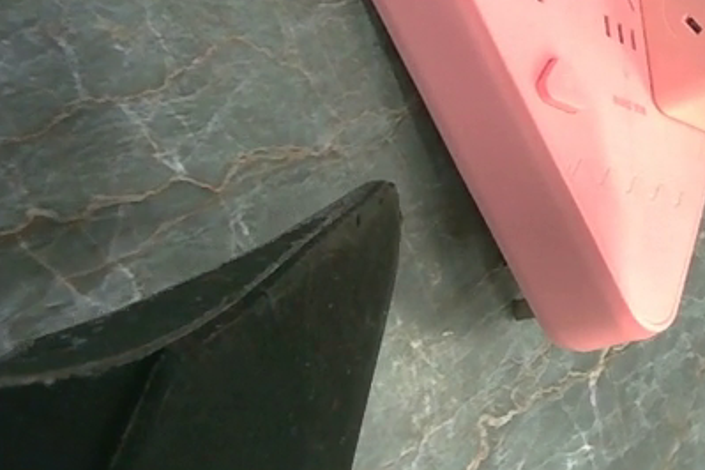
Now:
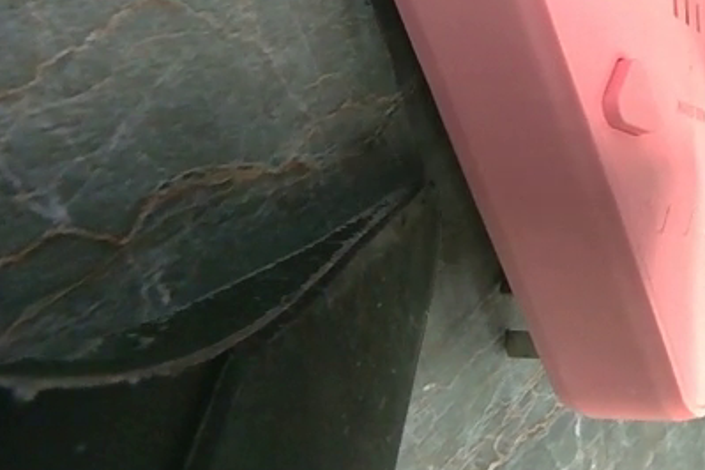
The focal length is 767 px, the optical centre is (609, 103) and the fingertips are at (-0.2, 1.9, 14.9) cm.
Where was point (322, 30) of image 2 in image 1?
[344, 62]
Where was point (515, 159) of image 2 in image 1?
[481, 137]
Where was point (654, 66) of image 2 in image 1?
[585, 66]
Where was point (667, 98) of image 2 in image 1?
[600, 90]
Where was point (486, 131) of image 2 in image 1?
[460, 119]
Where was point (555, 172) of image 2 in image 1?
[509, 141]
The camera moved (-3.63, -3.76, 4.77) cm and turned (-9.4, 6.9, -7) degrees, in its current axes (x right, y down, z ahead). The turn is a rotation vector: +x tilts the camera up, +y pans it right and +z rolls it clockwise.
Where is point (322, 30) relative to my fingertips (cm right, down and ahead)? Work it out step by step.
Match in image 1: (344, 62)
Lens distortion: small
With the camera's turn undone = (344, 62) rotated by (9.4, -6.9, 7) degrees = (242, -113)
Disparity in y = -113 - 30 = -143 px
Pixels from centre = -113 - 103 = -216 px
Depth = (focal length × move down - pixels from centre × move ahead) / disparity = (767 × (-3.76) - (-216) × 4.77) / (-143) = (-2883.92 - (-1030.32)) / (-143) = -1853.6 / (-143) = 13.0 cm
Right of the camera = (x - centre x) × depth / focal length = (322 - 609) × 13.0 / 767 = -4.9 cm
Down from the camera = (y - centre y) × depth / focal length = (30 - 103) × 13.0 / 767 = -1.2 cm
Offset = (right, down, depth) - fingertips = (-4.9, -1.2, 13.0) - (-0.2, 1.9, 14.9) = (-4.7, -3.1, -1.9) cm
Would the fingertips close on that exact spot? no
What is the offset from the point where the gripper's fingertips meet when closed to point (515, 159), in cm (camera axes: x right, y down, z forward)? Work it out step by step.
Match in image 1: (481, 137)
Lens distortion: small
With the camera's turn undone = (481, 137) rotated by (9.4, -6.9, 7) degrees = (387, -12)
Disparity in y = -12 - 159 = -171 px
Pixels from centre = -12 - 103 = -115 px
Depth = (focal length × move down - pixels from centre × move ahead) / disparity = (767 × (-3.76) - (-115) × 4.77) / (-171) = (-2883.92 - (-548.55)) / (-171) = -2335.37 / (-171) = 13.7 cm
Right of the camera = (x - centre x) × depth / focal length = (515 - 609) × 13.7 / 767 = -1.7 cm
Down from the camera = (y - centre y) × depth / focal length = (159 - 103) × 13.7 / 767 = 1.0 cm
Offset = (right, down, depth) - fingertips = (-1.7, 1.0, 13.7) - (-0.2, 1.9, 14.9) = (-1.5, -0.9, -1.2) cm
Would the fingertips close on that exact spot? maybe
